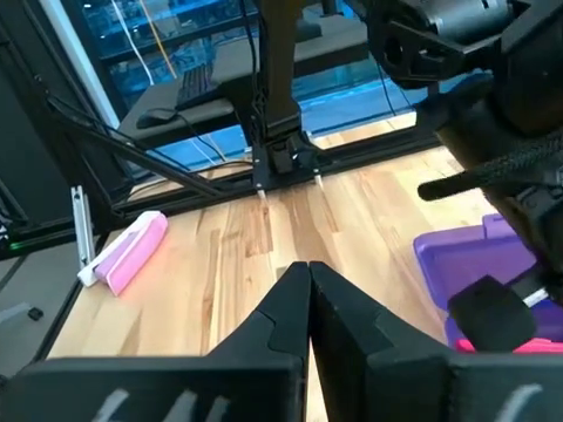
sensor-to-surface at (310, 251) distance - 536 mm
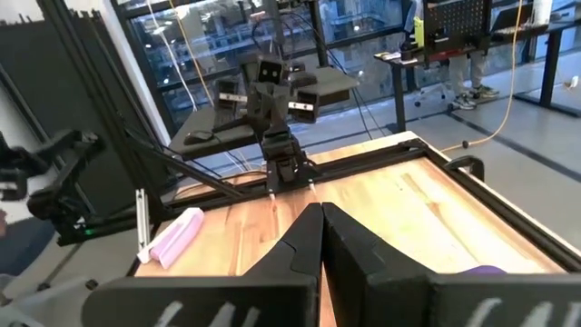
sensor-to-surface at (299, 192) distance - 758 mm
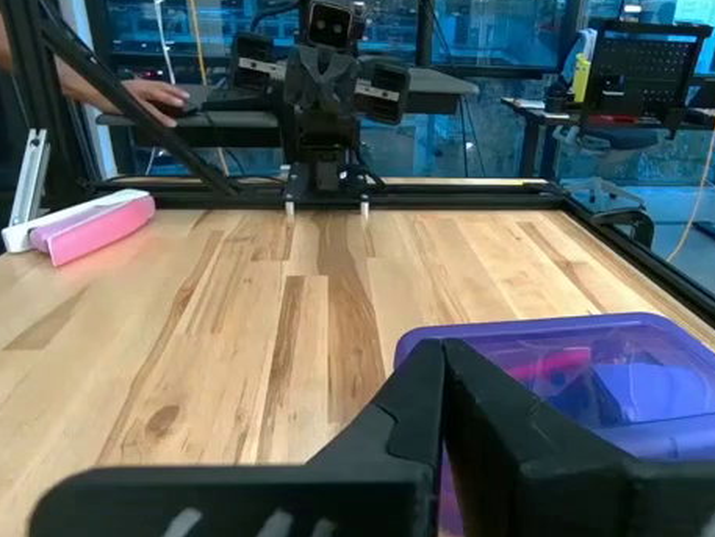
sensor-to-surface at (711, 309) distance - 460 mm
